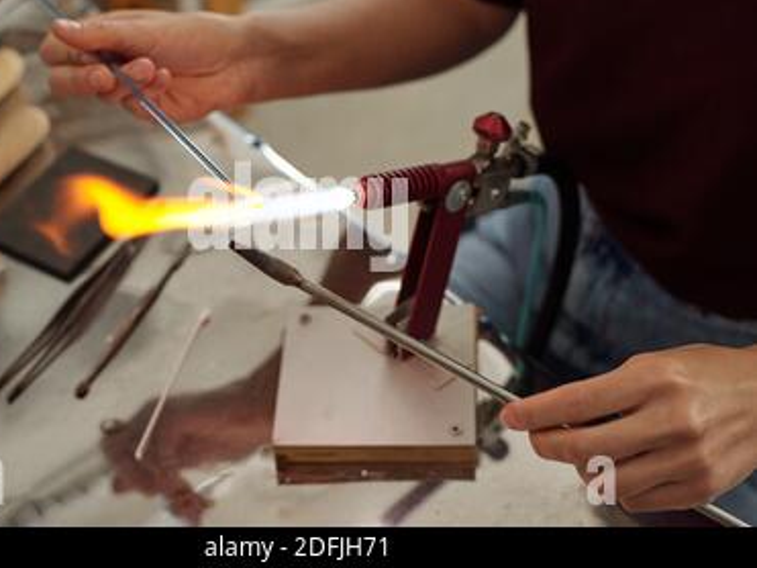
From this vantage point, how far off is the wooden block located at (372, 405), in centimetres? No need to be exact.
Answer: 83 centimetres
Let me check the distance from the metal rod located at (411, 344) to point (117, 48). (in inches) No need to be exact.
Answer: 10 inches
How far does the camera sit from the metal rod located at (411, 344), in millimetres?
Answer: 764 millimetres
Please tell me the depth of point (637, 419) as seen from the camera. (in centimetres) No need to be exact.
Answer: 74 centimetres
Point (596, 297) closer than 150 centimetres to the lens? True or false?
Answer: true
